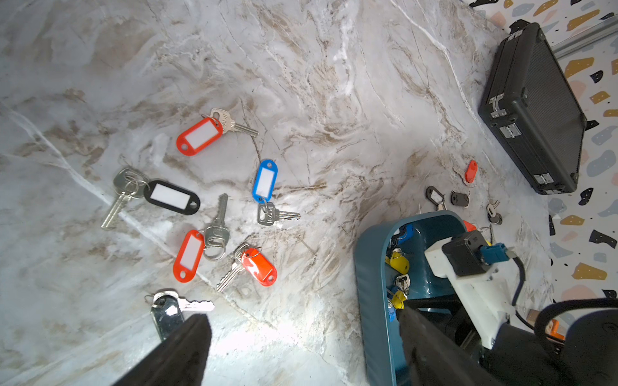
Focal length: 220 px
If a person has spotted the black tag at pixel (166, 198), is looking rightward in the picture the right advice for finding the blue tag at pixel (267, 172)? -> Yes
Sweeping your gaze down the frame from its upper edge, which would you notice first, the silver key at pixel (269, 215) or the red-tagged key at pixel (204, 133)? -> The red-tagged key
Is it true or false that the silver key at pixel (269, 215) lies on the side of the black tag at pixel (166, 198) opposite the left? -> True
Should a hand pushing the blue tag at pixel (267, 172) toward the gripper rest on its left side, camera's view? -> Yes
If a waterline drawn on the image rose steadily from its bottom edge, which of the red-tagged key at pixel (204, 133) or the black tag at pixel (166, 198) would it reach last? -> The red-tagged key
